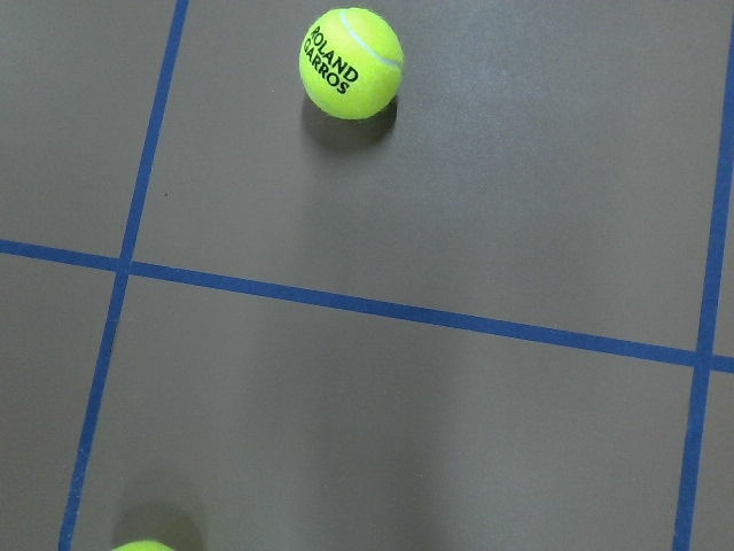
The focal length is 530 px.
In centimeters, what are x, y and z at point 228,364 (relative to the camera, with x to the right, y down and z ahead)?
(-9.9, 6.5, 37.8)

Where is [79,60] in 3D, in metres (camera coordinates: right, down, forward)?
(-0.226, -0.168, 0.414)

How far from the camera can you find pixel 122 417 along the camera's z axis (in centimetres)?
38.2

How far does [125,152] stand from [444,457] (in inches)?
12.72

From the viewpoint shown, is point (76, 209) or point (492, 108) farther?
point (76, 209)

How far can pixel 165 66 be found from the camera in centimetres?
40.6

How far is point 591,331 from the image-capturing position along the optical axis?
354mm

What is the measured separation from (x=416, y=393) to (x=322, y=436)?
0.072m

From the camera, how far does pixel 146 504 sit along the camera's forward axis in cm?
37.4

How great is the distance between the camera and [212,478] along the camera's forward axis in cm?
37.1

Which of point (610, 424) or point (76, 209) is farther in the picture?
point (76, 209)

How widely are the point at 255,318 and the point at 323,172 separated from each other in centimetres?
11.6

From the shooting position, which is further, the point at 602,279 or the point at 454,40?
the point at 454,40

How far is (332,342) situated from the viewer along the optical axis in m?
0.371

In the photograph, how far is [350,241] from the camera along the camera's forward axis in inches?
14.84

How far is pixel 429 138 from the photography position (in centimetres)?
37.8

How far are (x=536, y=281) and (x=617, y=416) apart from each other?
4.00 inches

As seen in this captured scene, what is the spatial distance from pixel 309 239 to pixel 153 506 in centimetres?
21.9

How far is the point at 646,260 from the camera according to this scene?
1.162 ft

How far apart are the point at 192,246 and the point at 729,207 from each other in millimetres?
373

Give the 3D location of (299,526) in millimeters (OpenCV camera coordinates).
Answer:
(-46, 173, 361)
